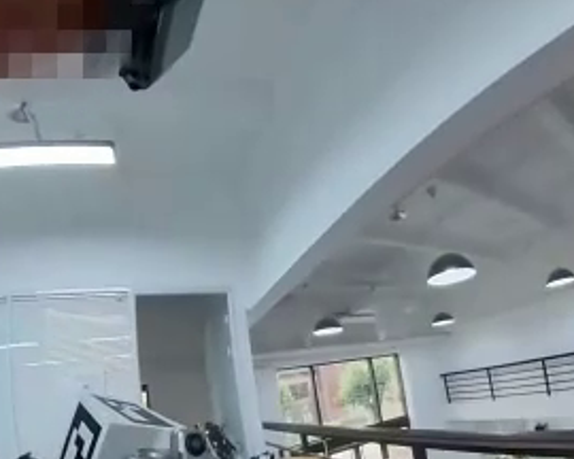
- How far is pixel (562, 160) from where the picture was taken? Use feet.
- roughly 10.2 ft
- If I'm looking through this camera, how far away is pixel (375, 64)? Use feet.
- roughly 5.2 ft
- depth of pixel (209, 411)
Use feet.
- roughly 15.5 ft
- Let me know the depth of pixel (332, 105). Use feet.
- roughly 6.3 ft
- Give me the depth of pixel (413, 111). Use feet.
- roughly 4.1 ft
